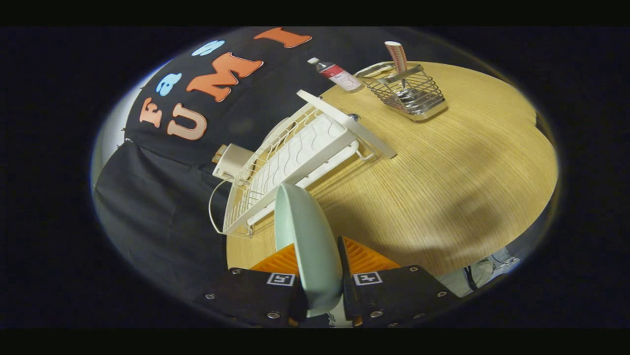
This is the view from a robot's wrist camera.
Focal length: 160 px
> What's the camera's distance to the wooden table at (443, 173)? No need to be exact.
13 cm
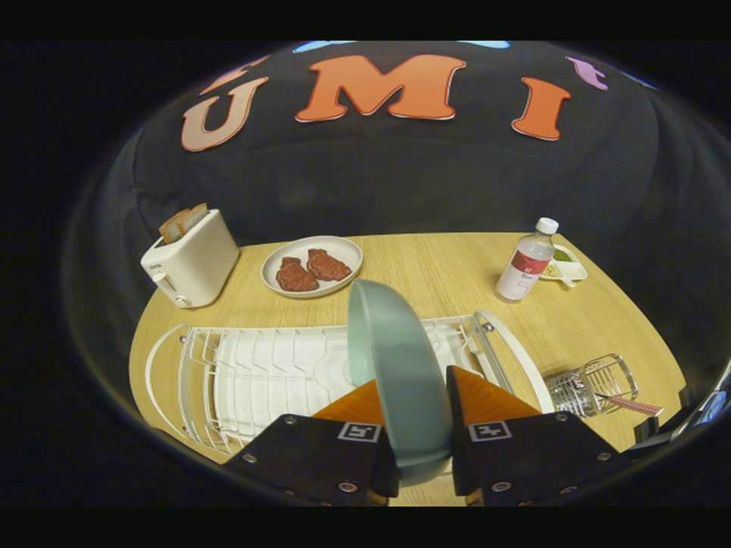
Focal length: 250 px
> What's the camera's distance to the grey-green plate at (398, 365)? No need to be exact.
9 cm
